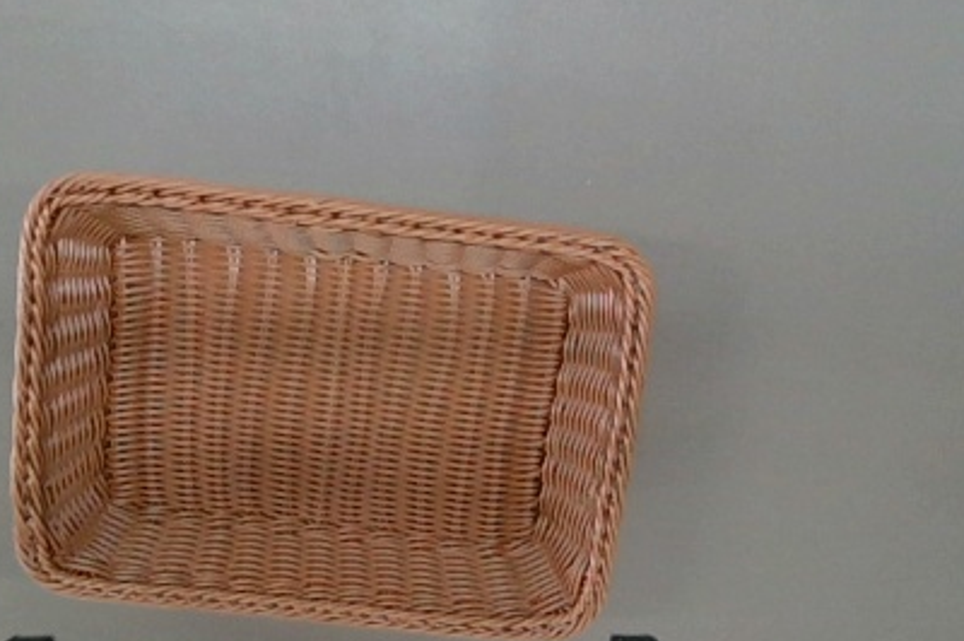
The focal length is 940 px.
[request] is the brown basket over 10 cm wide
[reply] yep
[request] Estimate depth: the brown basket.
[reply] 57.5 cm
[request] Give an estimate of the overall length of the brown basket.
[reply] 34.1 cm
